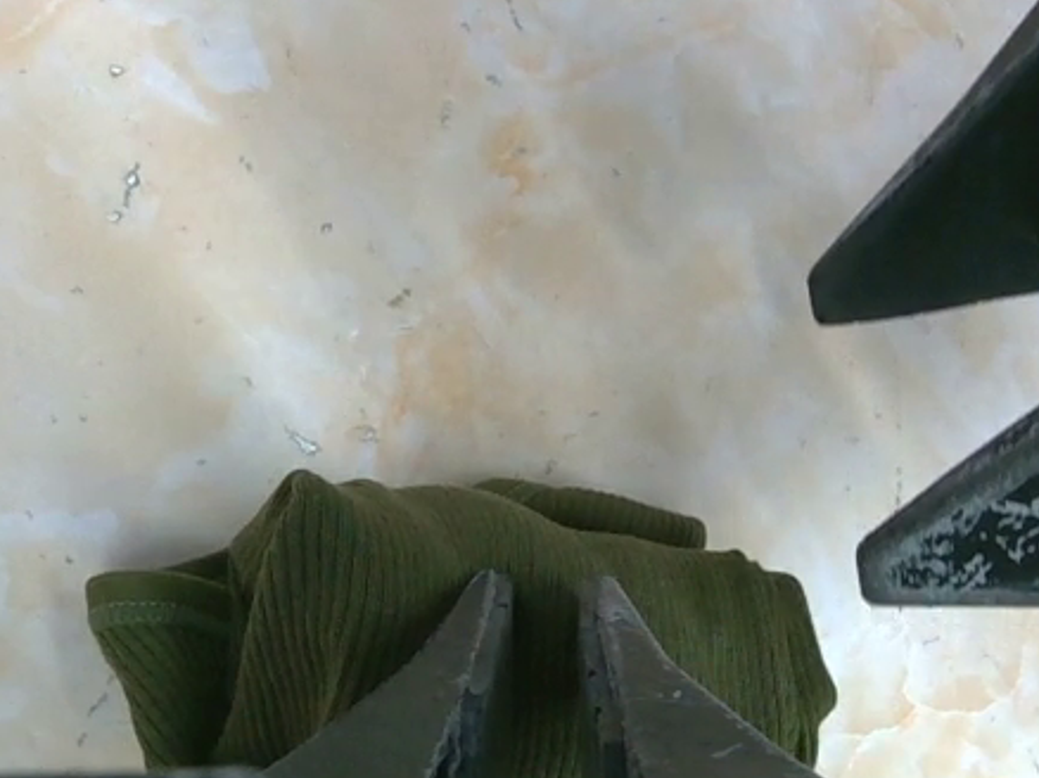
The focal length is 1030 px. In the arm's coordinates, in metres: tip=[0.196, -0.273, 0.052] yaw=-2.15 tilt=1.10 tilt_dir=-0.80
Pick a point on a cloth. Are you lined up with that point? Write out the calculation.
Cloth: pixel (255, 636)
Going straight down, the gripper lands at: (537, 605)
Offset right in the picture ≈ -0.039 m
Offset up in the picture ≈ -0.005 m
Picture right, in the arm's axes = (cos(yaw), sin(yaw)) = (cos(-2.15), sin(-2.15)) = (-0.547, -0.837)
Picture up, in the arm's axes = (-sin(yaw), cos(yaw)) = (0.837, -0.547)
Move = offset right · picture right + offset up · picture up = -0.039 · (-0.547, -0.837) + (-0.005) · (0.837, -0.547) = (0.017, 0.035) m
New position = tip + move = (0.196, -0.273) + (0.017, 0.035) = (0.213, -0.238) m
Distance to move = √(0.017² + 0.035²) = 0.039 m
Lined up (within 0.02 m)? 0.039 ≥ 0.02, so no
